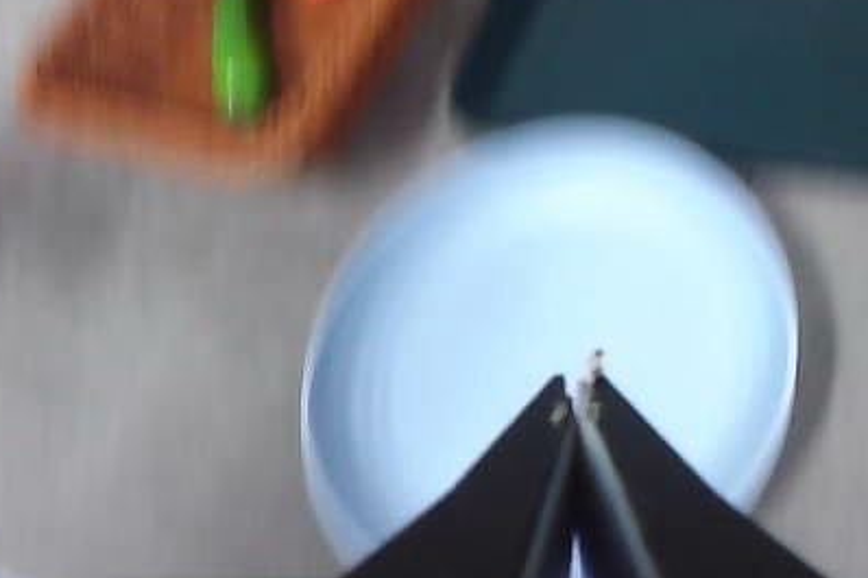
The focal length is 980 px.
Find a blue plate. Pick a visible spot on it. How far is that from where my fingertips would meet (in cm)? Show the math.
Where the fingertips would meet: at (585, 446), depth ≈ 12.3 cm
Blue plate: at (541, 282), depth ≈ 42.1 cm
Ahead = object depth − fingertip depth = 42.1 − 12.3 = 29.8 cm
Right of the fingertips ≈ -1.6 cm
Down from the fingertips ≈ 0.1 cm
Straight-line distance = √(ahead² + right² + down²) = √(29.8² + (-1.6)² + 0.1²) = 29.8 cm
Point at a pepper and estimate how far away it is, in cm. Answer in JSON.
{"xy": [249, 27], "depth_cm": 53.0}
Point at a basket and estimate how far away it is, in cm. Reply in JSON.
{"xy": [136, 51], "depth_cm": 54.7}
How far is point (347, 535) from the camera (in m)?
0.383
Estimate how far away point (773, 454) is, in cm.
35.2
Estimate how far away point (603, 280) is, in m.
0.411
